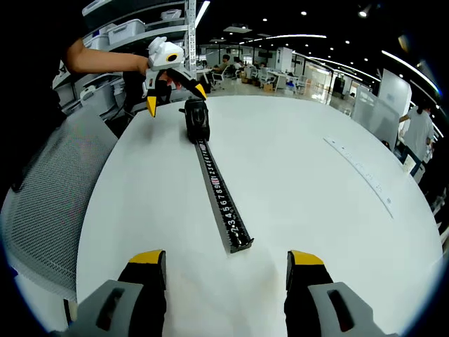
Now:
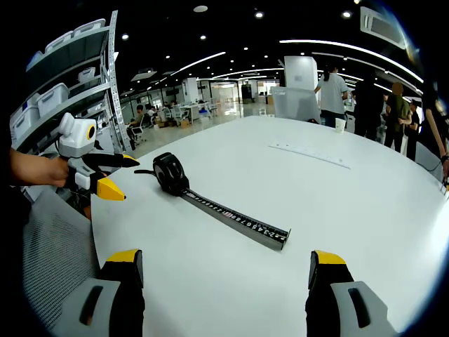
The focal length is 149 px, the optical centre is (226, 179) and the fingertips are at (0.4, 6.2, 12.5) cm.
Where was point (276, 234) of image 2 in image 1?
[238, 232]
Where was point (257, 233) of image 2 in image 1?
[221, 218]
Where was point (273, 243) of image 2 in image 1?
[227, 240]
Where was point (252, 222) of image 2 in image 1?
[229, 203]
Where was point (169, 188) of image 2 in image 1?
[188, 132]
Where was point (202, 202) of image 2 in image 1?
[205, 158]
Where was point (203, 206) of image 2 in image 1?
[203, 161]
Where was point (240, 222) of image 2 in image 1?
[217, 196]
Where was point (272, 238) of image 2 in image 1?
[229, 234]
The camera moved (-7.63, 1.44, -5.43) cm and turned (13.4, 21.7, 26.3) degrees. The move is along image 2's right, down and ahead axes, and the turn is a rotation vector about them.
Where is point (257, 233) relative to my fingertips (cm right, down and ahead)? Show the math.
Match in image 1: (221, 218)
Lens distortion: small
Corrected for the turn = (221, 218) rotated by (-13.4, -21.7, -26.3) degrees = (190, 274)
Parallax in x = 190 - 257 = -67 px
Pixels from centre = 190 - 226 = -36 px
Depth = (focal length * move right - pixels from centre * move ahead) / parallax = (149 * (-7.63) - (-36) * (-5.43)) / (-67) = (-1136.87 - 195.48) / (-67) = -1332.35 / (-67) = 19.9 cm
Right of the camera ≈ 4.5 cm
Down from the camera ≈ 7.8 cm
From the fingertips = (right, down, depth) - fingertips = (4.5, 7.8, 19.9) - (0.4, 6.2, 12.5) = (4.1, 1.6, 7.4) cm
Between the fingers? no
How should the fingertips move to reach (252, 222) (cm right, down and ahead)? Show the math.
Match in image 1: (229, 203)
Lens distortion: small
Corrected for the turn = (229, 203) rotated by (-13.4, -21.7, -26.3) degrees = (191, 252)
Parallax in x = 191 - 252 = -61 px
Pixels from centre = 191 - 226 = -35 px
Depth = (focal length * move right - pixels from centre * move ahead) / parallax = (149 * (-7.63) - (-35) * (-5.43)) / (-61) = (-1136.87 - 190.05) / (-61) = -1326.92 / (-61) = 21.8 cm
Right of the camera ≈ 4.0 cm
Down from the camera ≈ 6.6 cm
From the fingertips = (right, down, depth) - fingertips = (4.0, 6.6, 21.8) - (0.4, 6.2, 12.5) = (3.6, 0.4, 9.3) cm
Between the fingers? no
